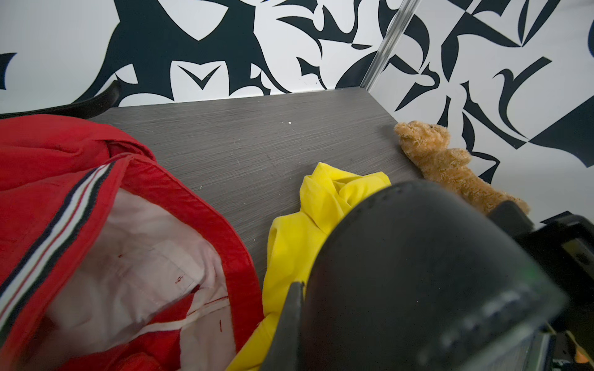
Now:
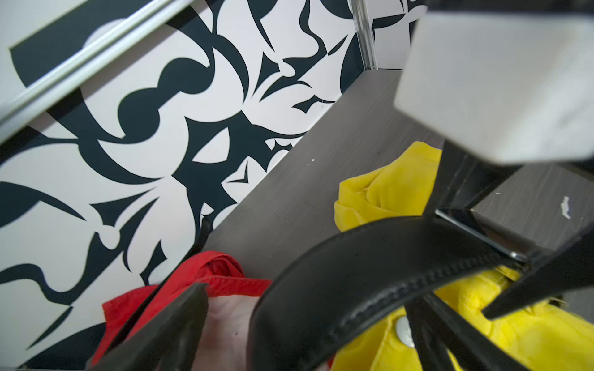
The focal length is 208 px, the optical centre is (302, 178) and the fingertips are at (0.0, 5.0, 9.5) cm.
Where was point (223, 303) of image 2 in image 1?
[138, 208]
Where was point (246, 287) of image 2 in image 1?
[188, 205]
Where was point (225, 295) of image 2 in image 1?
[148, 199]
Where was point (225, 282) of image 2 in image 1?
[166, 183]
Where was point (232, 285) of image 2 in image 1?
[170, 192]
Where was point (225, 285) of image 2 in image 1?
[161, 186]
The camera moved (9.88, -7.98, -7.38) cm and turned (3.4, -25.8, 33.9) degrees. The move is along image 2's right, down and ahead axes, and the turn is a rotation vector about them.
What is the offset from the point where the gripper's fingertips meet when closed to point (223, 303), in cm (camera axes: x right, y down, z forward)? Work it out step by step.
In image 1: (138, 208)
Lens distortion: small
With the camera's turn undone = (138, 208) rotated by (-3.4, 25.8, -33.9) degrees = (288, 262)
Parallax in x = 288 − 223 = 65 px
Pixels from centre = 288 − 302 = -14 px
Depth = (focal length × move right − pixels from centre × move ahead) ÷ parallax = (208 × 9.88 − (-14) × (-7.38)) ÷ 65 = (2055.04 − 103.32) ÷ 65 = 1951.72 ÷ 65 = 30.0 cm
Right of the camera ≈ -11.4 cm
Down from the camera ≈ 17.0 cm
From the fingertips = (right, down, depth) − fingertips = (-11.4, 17.0, 30.0) − (0.0, 5.0, 9.5) = (-11.4, 12.0, 20.5) cm
Between the fingers? no
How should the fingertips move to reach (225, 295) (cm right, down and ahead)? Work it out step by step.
In image 1: (148, 199)
Lens distortion: small
With the camera's turn undone = (148, 199) rotated by (-3.4, 25.8, -33.9) degrees = (290, 252)
Parallax in x = 290 − 225 = 65 px
Pixels from centre = 290 − 302 = -12 px
Depth = (focal length × move right − pixels from centre × move ahead) ÷ parallax = (208 × 9.88 − (-12) × (-7.38)) ÷ 65 = (2055.04 − 88.56) ÷ 65 = 1966.48 ÷ 65 = 30.3 cm
Right of the camera ≈ -11.3 cm
Down from the camera ≈ 16.0 cm
From the fingertips = (right, down, depth) − fingertips = (-11.3, 16.0, 30.3) − (0.0, 5.0, 9.5) = (-11.3, 11.0, 20.8) cm
Between the fingers? no
